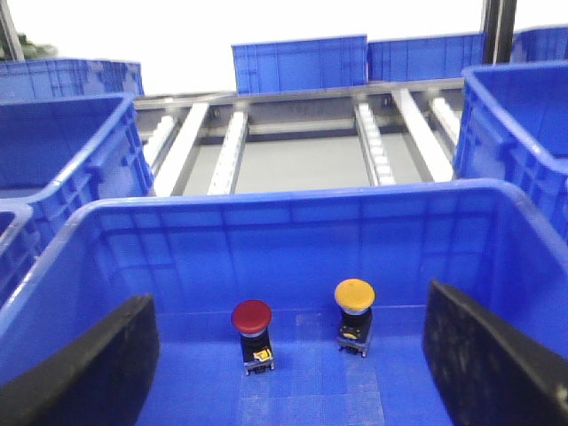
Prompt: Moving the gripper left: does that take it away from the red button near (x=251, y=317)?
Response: No

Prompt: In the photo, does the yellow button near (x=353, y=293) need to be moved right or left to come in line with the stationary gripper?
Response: left

